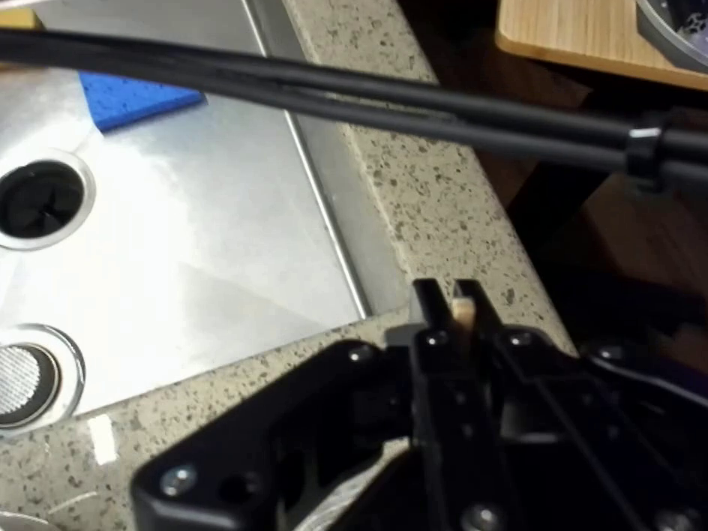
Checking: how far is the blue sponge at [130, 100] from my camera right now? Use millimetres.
570
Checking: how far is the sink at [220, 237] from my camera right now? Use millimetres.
540
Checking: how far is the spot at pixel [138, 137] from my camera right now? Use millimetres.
577
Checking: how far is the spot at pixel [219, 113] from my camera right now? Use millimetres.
591
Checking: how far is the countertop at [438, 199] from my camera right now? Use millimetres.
394
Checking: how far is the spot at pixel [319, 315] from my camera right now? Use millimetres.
517
